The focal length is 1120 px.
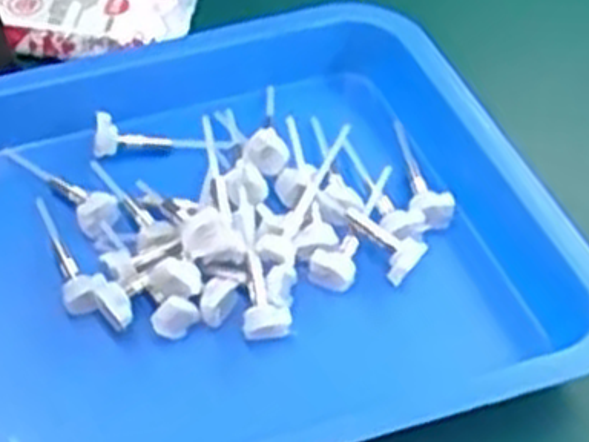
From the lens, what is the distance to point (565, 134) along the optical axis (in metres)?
0.556

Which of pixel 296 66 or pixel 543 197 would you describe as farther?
pixel 296 66

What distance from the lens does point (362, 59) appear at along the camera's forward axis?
1.768ft

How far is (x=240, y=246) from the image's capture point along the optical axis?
44.6cm

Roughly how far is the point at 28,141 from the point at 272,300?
0.481 ft

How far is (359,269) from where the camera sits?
0.462 m

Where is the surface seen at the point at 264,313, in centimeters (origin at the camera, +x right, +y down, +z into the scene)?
(-1.2, 3.6, 43.1)

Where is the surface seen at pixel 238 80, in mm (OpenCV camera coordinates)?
(-27, -66, 528)

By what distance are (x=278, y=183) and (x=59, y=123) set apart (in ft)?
0.346

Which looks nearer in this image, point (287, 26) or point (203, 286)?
point (203, 286)

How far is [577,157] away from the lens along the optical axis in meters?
0.544

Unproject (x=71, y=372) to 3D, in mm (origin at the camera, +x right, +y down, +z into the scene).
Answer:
(-87, 59, 426)

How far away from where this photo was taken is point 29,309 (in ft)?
1.441

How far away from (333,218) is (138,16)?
16.6 cm

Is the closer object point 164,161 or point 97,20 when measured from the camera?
point 164,161

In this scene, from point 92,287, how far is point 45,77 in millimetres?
116

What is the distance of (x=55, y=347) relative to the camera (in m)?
0.431

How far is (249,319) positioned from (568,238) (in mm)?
126

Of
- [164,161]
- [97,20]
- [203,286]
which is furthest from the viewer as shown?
[97,20]

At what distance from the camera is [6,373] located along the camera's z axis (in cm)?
41.8

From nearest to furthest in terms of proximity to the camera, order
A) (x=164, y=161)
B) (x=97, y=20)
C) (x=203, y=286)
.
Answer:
(x=203, y=286) < (x=164, y=161) < (x=97, y=20)

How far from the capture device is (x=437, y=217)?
0.480 metres

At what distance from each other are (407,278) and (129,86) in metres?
0.156
